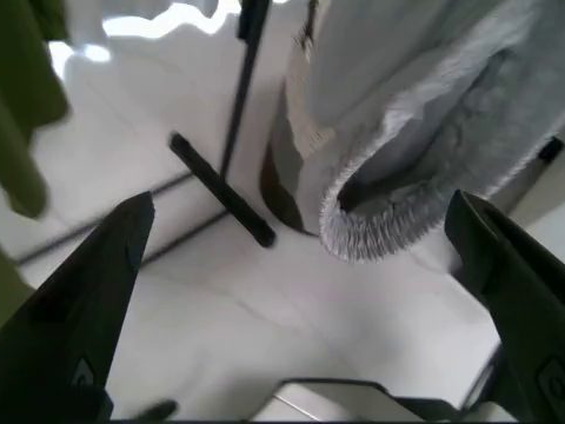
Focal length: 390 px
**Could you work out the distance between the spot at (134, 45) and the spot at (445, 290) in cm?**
Roughly 118.5 centimeters in a straight line.

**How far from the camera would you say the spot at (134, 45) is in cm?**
The spot at (134, 45) sits about 121.5 centimeters away.

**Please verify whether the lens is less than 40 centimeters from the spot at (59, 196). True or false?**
false

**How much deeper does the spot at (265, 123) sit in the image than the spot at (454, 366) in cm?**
About 27.6 centimeters.

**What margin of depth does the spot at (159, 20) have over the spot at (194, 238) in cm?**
It's 38.1 centimeters farther away.

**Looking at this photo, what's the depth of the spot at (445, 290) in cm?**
I'd estimate 102.2 centimeters.

